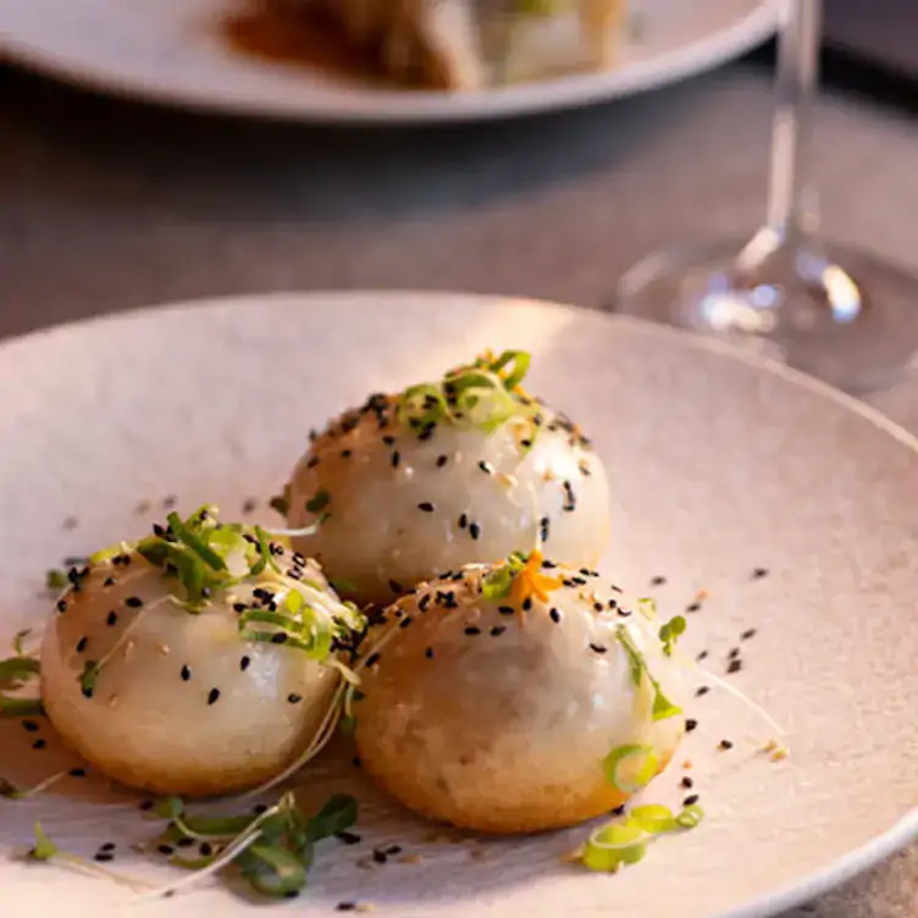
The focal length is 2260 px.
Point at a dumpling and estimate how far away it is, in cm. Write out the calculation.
Location: (516, 698)
Edge pixels: (353, 706), (680, 689)
Span in pixels = sqrt((680 - 353)^2 + (706 - 689)^2) = 327 px
Physical span ≈ 5.4 cm
Distance from the camera = focal length * physical span / span in pixels = 2260 * 5.4 / 327 = 37.3 cm
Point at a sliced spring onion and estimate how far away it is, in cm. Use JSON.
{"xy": [631, 767], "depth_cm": 37.4}
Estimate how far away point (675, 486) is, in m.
0.460
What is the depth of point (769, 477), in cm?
45.6
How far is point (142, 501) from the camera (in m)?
0.458
